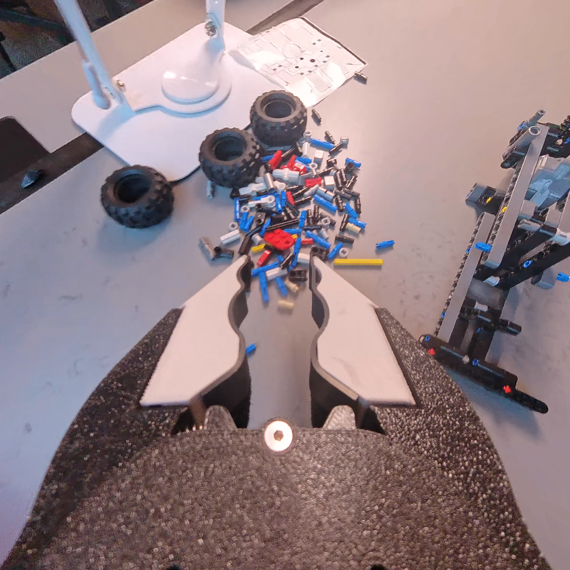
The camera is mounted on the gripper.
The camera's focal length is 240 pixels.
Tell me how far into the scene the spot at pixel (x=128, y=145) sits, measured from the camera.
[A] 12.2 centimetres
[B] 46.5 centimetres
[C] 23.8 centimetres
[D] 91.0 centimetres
C
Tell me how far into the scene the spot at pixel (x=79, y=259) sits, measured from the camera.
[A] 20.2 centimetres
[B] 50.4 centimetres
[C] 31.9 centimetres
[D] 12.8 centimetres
A
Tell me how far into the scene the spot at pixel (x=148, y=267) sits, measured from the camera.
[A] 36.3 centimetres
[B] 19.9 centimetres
B
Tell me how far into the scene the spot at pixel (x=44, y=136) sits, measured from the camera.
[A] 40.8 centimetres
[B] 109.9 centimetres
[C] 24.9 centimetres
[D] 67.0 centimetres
C
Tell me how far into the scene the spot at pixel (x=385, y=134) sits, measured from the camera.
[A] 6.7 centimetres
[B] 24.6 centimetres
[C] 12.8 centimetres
B
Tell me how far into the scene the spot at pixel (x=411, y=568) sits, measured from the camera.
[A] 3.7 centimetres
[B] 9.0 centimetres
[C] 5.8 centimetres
A
